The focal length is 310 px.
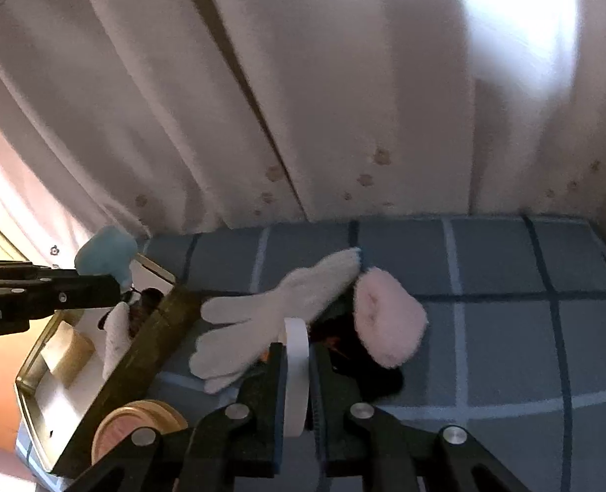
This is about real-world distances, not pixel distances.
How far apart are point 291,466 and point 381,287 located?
6.31 inches

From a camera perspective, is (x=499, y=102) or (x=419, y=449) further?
(x=499, y=102)

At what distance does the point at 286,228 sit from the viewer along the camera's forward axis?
0.362 m

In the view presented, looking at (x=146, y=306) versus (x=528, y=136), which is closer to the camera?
(x=528, y=136)

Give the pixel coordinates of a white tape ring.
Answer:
[296, 377]

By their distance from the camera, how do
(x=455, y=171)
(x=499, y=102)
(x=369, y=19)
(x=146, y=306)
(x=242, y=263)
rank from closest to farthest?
(x=369, y=19) < (x=499, y=102) < (x=455, y=171) < (x=146, y=306) < (x=242, y=263)

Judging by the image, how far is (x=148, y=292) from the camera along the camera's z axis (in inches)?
12.06

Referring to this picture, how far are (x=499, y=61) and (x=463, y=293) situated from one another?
0.681 feet

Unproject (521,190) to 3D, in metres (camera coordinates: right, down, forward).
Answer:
(0.234, -0.065, 0.262)

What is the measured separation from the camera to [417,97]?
0.214m

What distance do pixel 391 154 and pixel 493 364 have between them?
0.208 metres

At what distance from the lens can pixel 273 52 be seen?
204mm

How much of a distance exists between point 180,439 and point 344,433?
0.046m

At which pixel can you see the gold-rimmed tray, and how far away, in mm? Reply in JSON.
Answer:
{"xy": [152, 328], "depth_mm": 267}

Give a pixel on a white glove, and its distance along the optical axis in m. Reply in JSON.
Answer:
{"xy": [275, 308], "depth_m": 0.263}

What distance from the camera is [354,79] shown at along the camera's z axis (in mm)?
215

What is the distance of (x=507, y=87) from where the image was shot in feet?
0.598

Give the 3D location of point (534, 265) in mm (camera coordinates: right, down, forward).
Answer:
(234, 14, 244)

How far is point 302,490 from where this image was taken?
6.97 inches

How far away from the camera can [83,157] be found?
0.995 feet
